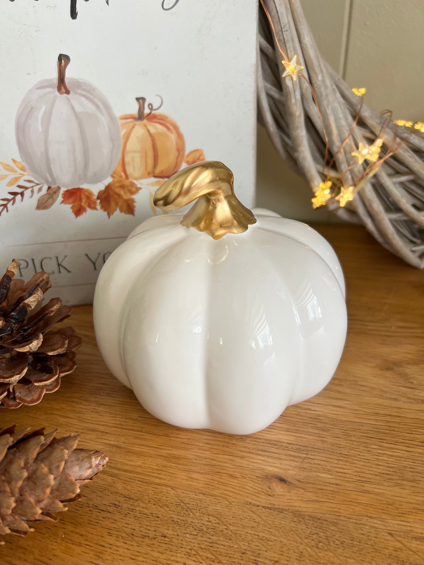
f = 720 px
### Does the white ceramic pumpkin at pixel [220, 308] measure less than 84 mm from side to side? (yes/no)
no

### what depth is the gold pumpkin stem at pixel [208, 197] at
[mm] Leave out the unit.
346

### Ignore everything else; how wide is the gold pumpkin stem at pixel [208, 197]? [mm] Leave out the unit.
46

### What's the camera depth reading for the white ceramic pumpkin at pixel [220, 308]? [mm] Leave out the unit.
323

